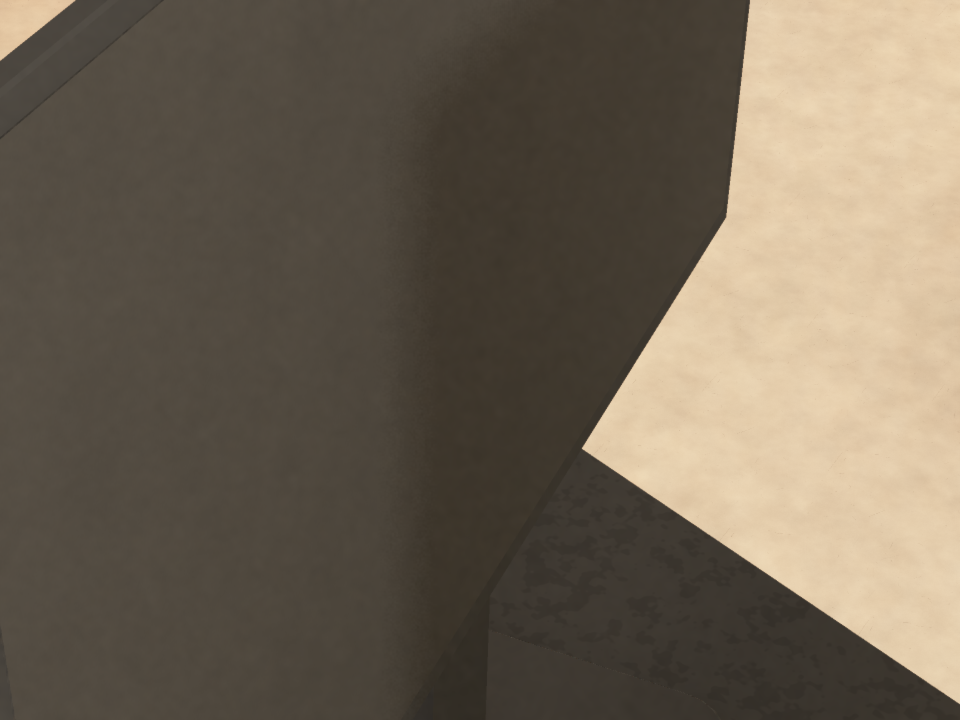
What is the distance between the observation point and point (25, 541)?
47.6cm

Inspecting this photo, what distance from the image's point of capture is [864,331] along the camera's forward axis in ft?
7.896

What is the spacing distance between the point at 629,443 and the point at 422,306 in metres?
1.579

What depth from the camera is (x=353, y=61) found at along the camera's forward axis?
0.575 metres

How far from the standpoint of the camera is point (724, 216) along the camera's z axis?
1.046 m

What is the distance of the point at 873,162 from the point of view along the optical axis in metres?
2.688

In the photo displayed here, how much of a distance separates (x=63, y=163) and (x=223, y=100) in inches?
2.74

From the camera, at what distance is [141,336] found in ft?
1.648

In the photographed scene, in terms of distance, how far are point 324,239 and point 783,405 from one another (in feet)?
5.742

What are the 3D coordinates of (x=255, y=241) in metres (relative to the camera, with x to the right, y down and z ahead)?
(-0.057, -0.030, 0.547)

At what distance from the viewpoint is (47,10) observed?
2949mm

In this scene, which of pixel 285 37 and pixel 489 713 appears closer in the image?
pixel 285 37

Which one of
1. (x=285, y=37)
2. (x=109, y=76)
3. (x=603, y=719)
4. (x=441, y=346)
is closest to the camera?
(x=109, y=76)

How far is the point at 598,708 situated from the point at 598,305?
20.2 cm

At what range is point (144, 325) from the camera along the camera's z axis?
502mm

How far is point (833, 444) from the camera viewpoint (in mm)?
2249

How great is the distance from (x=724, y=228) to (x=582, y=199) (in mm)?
1774

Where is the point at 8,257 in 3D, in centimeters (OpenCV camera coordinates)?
(-9.6, -2.1, 43.8)

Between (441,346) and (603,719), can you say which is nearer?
(441,346)

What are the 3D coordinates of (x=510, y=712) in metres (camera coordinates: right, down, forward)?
(0.014, 0.157, 0.963)

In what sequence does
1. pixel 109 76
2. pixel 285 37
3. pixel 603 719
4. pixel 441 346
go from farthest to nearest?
1. pixel 603 719
2. pixel 441 346
3. pixel 285 37
4. pixel 109 76

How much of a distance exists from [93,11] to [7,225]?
4.9cm
